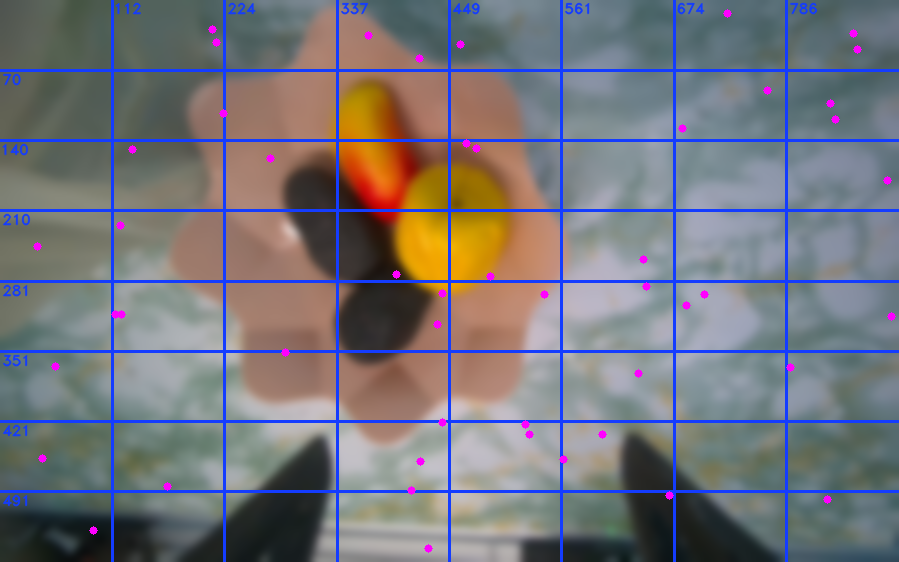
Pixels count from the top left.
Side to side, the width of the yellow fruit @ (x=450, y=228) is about 0.065 meters.
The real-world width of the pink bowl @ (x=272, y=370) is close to 0.232 meters.
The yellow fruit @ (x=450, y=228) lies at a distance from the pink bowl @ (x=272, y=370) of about 0.169 meters.
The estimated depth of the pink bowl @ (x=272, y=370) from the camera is 0.227 meters.
